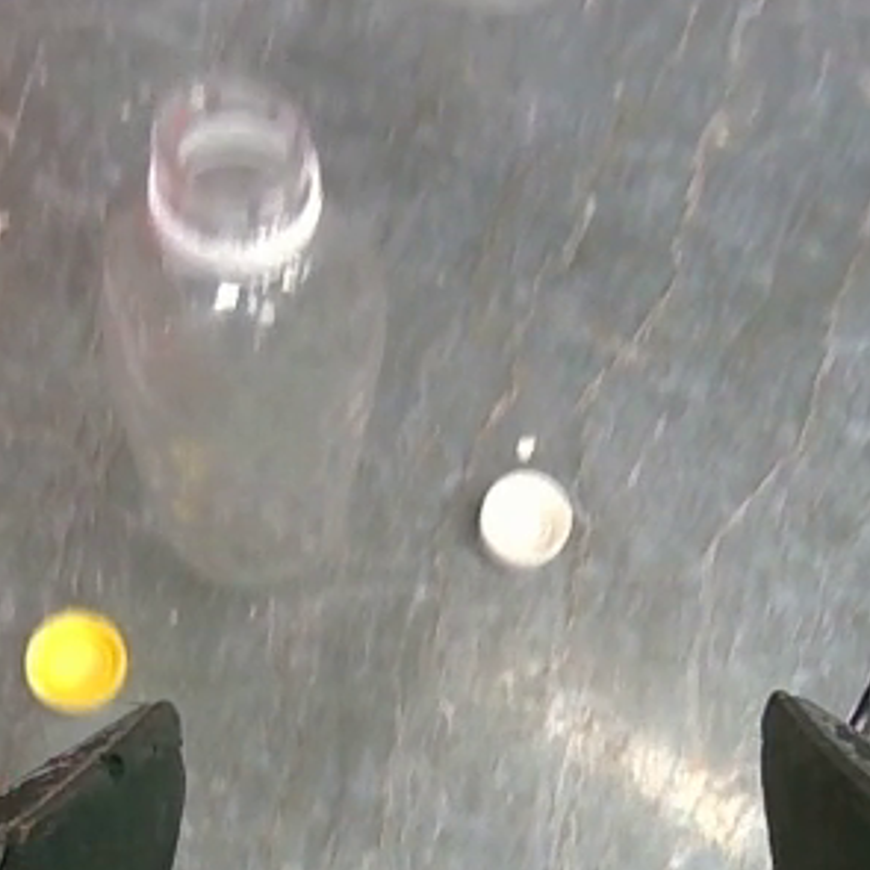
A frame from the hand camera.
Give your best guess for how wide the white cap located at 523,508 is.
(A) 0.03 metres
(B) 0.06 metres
(A)
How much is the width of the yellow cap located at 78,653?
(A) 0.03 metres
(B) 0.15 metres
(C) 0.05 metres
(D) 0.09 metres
(A)
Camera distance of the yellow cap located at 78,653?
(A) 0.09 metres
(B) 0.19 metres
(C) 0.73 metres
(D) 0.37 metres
(D)
